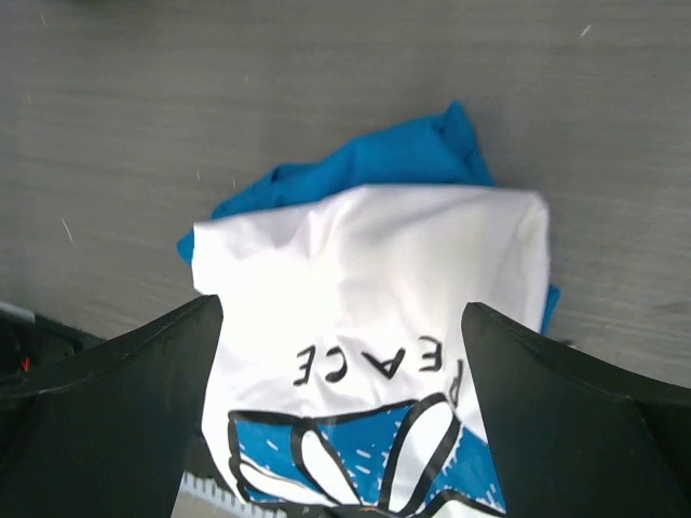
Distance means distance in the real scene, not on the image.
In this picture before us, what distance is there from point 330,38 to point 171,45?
5.38 inches

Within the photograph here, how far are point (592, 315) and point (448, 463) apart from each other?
12.6 centimetres

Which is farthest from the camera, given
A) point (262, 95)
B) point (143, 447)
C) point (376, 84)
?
point (262, 95)

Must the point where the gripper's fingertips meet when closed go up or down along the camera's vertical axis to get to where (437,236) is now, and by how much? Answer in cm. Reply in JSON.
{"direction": "up", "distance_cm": 2.9}

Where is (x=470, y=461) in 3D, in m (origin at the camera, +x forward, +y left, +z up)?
(0.250, -0.073, -0.121)

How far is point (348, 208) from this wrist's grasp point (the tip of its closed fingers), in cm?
11.0

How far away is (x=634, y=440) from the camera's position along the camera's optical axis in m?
0.060

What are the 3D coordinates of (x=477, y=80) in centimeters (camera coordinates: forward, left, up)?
(25.5, -7.9, 10.8)

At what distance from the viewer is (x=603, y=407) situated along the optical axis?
68 millimetres

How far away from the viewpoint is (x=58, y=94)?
1.247ft

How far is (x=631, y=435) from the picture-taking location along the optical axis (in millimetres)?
61

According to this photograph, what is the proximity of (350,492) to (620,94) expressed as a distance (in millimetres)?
287

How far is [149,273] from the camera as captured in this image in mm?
378

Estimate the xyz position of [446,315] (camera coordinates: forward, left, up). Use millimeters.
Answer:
(240, -56, -33)

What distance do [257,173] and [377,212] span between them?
0.399 ft

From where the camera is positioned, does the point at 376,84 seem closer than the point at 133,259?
Yes

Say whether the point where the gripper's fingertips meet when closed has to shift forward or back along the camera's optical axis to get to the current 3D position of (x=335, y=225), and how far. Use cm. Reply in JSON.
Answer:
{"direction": "forward", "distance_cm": 10.0}

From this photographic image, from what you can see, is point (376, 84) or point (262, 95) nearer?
point (376, 84)

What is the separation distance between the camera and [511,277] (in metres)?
0.214

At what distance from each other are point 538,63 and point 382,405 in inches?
8.84

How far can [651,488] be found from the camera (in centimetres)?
6.1

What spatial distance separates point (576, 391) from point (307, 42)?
11.13 inches

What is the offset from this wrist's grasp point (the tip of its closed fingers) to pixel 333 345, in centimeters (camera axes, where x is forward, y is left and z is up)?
(11.9, 0.6, -3.7)

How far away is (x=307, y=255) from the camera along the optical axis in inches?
10.07

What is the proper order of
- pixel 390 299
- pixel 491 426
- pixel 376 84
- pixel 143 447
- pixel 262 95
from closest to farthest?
1. pixel 143 447
2. pixel 491 426
3. pixel 390 299
4. pixel 376 84
5. pixel 262 95

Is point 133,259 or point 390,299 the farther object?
point 133,259

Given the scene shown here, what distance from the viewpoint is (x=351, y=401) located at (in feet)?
0.869
